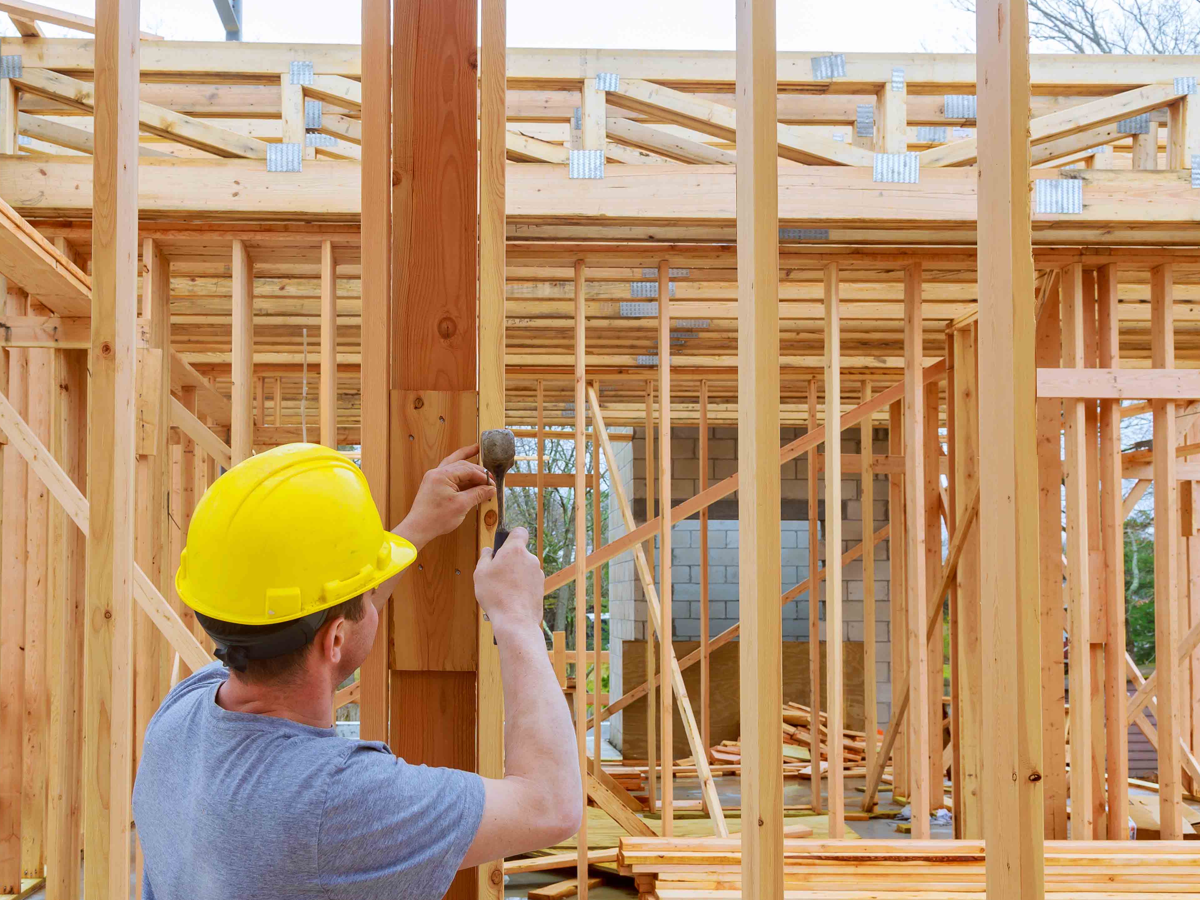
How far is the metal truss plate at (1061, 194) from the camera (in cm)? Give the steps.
Edge pixels: (1034, 196), (1082, 196)
True span ≈ 23.7 cm
Apparent span = 1082 − 1034 = 48 px
Focal length ≈ 1020 px
Depth = focal length × true span / apparent span = 1020 × 23.7 / 48 = 503.6 cm
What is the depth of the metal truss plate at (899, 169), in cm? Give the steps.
Edge pixels: (873, 167), (919, 167)
True span ≈ 22.6 cm
Apparent span = 919 − 873 = 46 px
Depth = focal length × true span / apparent span = 1020 × 22.6 / 46 = 501.1 cm
